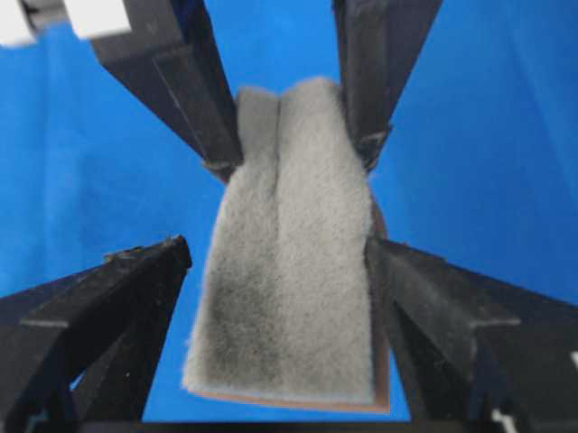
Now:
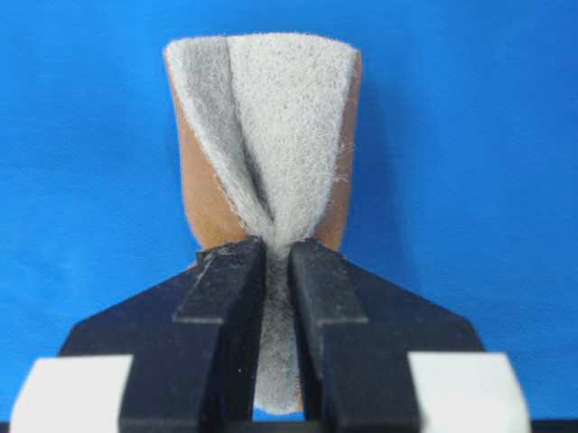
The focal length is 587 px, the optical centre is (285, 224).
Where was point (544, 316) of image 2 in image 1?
out of view
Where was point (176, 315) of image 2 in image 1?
on the gripper
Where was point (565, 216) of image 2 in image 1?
out of view
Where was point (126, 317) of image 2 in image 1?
on the gripper
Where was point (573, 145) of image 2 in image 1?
out of view
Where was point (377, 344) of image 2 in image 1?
on the gripper
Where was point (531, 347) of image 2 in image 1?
out of view
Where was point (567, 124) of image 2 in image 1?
out of view
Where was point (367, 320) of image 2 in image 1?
on the gripper
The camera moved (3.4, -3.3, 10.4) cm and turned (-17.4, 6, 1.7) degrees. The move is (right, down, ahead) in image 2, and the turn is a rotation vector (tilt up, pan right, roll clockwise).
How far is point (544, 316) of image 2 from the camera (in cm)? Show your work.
Same point in image 1: out of view, so can't triangulate
Depth ≈ 18.9 cm
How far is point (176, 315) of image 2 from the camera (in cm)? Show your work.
Same point in image 1: it moves with the camera, so can't triangulate
Depth ≈ 8.7 cm
